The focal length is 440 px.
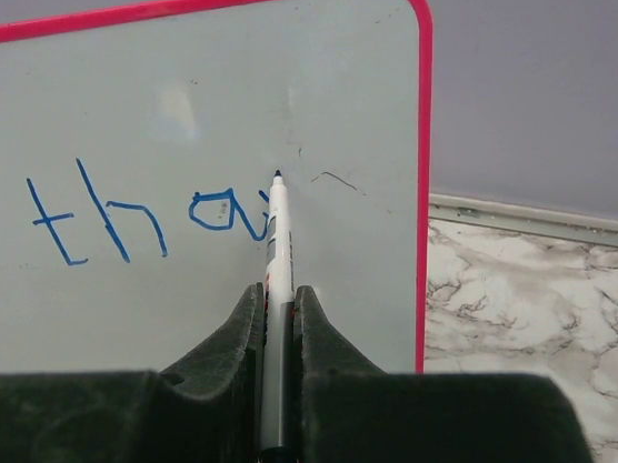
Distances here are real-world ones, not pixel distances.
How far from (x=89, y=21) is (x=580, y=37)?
332mm

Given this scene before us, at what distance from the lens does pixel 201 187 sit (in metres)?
0.203

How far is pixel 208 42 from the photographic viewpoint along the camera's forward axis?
175 mm

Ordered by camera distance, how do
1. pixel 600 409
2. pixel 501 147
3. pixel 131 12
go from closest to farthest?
pixel 131 12, pixel 600 409, pixel 501 147

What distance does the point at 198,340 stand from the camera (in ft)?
0.818

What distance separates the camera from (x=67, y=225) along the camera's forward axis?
0.204 metres

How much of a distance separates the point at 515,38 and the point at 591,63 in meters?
0.063

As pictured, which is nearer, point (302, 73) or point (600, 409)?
point (302, 73)

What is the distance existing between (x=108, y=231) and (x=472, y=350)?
1.019 feet

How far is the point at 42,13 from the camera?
41.8cm

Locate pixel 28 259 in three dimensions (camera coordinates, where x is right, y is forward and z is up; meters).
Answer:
(-0.138, 0.209, -0.014)

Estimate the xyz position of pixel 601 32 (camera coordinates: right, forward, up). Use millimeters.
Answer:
(212, 318, 144)

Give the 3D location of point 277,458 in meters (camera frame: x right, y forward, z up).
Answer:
(-0.006, 0.086, -0.046)

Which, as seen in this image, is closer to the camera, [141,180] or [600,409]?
[141,180]

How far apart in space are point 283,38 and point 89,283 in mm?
153

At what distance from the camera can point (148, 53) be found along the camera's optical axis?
174mm

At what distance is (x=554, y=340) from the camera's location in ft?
1.241

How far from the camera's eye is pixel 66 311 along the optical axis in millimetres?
227

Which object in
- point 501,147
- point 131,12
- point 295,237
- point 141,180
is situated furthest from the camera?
point 501,147

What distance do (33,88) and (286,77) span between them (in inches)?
4.03

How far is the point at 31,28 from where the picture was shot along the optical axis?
0.165 metres

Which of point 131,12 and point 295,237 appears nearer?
point 131,12
